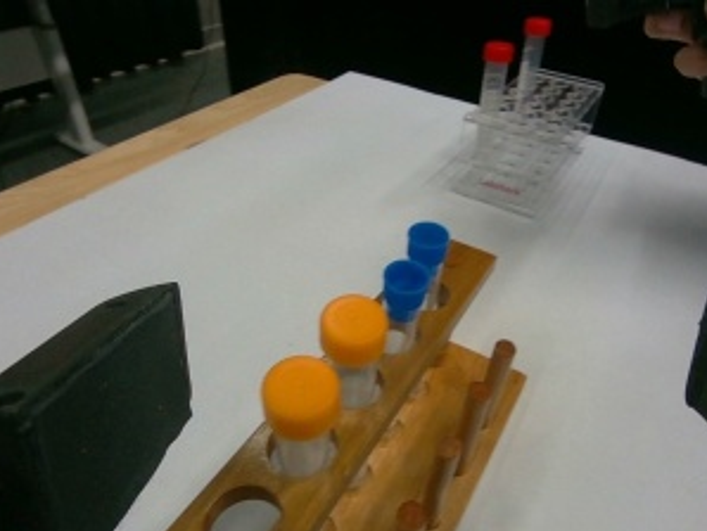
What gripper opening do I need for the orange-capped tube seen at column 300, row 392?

About 0.7 inches.

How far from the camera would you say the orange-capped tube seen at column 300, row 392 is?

About 5.3 inches.

